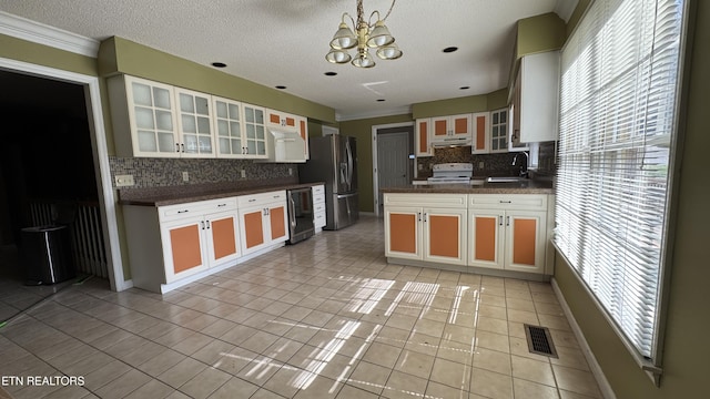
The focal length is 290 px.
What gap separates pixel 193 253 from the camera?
10.1 ft

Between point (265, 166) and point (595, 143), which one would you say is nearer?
point (595, 143)

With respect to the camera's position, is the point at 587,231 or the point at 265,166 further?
the point at 265,166

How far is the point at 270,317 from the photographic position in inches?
92.0

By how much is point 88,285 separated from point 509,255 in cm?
443

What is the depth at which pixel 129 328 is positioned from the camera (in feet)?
7.34

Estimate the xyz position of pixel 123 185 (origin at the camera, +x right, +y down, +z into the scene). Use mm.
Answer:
(-2374, -142, 2980)

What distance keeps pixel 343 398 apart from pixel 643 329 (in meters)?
1.33

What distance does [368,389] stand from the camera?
5.09 feet

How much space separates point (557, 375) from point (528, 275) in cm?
142

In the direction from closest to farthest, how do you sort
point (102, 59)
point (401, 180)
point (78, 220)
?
point (102, 59)
point (78, 220)
point (401, 180)

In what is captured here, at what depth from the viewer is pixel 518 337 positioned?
6.47ft

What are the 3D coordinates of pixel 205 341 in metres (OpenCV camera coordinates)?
(-1.05, 1.00, 2.04)

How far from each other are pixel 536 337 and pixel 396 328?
3.08 feet

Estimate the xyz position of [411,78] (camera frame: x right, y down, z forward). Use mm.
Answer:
(791, -1716, 4102)

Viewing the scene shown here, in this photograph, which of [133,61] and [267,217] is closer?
[133,61]

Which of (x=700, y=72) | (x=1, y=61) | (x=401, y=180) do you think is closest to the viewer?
(x=700, y=72)

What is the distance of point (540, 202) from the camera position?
8.85 feet

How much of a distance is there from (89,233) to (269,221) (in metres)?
2.00

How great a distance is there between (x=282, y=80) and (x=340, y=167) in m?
1.92

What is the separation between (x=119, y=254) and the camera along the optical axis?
297 centimetres

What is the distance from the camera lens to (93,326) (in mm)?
2287

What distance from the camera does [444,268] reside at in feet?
10.7
